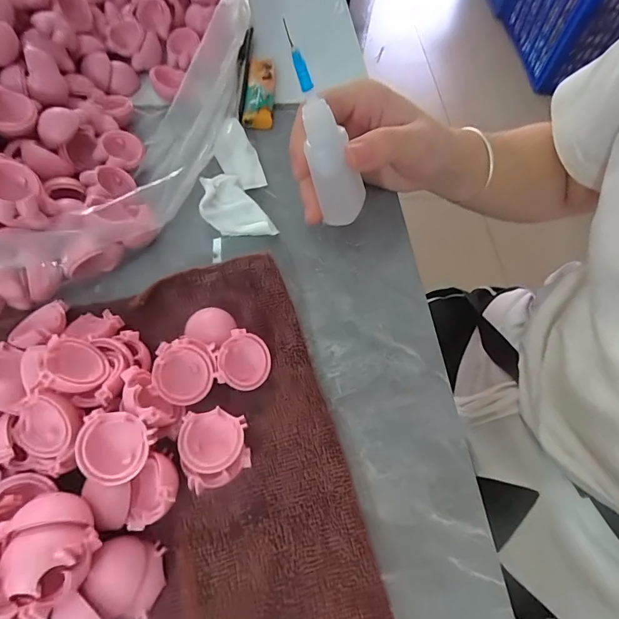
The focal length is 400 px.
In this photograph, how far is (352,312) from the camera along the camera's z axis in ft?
0.82

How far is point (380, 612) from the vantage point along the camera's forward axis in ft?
0.56

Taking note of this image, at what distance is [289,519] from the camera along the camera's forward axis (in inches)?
7.47

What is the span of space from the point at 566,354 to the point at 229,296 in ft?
0.82

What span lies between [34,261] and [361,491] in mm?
210

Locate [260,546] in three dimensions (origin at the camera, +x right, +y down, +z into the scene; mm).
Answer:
(-23, 110, 184)

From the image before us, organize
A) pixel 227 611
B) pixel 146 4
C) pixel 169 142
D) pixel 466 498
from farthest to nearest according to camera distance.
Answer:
pixel 146 4
pixel 169 142
pixel 466 498
pixel 227 611

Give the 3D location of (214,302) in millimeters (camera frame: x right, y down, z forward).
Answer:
(-57, -4, 240)

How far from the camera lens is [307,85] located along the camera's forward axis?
7.54 inches

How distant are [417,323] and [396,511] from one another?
0.11m

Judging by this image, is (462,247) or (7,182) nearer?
(7,182)

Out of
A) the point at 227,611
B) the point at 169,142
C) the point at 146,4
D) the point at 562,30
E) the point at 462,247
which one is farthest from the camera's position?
the point at 562,30

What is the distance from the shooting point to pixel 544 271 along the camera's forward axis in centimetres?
75.4

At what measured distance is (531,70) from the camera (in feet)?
5.70

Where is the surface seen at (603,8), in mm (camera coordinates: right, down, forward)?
(1063, -1090, 1440)

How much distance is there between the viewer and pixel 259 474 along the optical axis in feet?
0.65

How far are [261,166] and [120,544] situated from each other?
0.25 metres

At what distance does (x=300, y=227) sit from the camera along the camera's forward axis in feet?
0.92

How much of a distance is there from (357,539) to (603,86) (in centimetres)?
34.1

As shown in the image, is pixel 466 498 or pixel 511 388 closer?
pixel 466 498

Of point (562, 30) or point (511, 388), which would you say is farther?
point (562, 30)

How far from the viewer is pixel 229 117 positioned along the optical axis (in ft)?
1.01

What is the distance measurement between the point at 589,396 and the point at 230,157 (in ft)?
0.96
